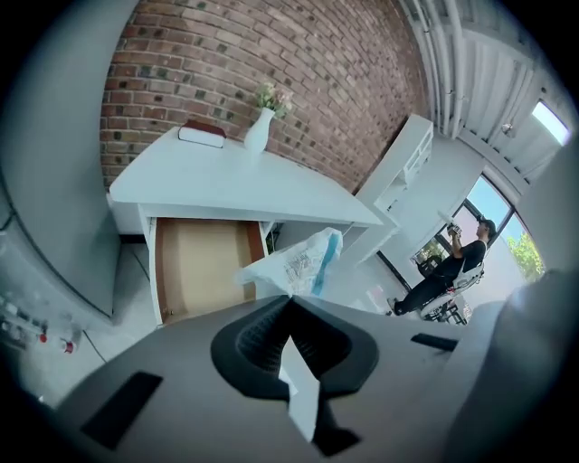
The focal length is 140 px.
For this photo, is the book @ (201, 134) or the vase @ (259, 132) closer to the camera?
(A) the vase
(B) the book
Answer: B
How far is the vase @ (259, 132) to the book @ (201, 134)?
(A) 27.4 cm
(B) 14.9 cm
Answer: A
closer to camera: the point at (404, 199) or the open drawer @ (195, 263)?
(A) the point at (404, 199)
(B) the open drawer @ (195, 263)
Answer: B
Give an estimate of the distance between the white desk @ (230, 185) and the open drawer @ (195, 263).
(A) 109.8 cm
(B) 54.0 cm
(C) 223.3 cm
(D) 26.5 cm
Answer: D
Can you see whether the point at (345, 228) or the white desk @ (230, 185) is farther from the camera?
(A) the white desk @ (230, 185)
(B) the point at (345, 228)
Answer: B
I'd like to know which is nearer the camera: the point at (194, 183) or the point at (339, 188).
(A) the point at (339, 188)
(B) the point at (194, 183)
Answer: B
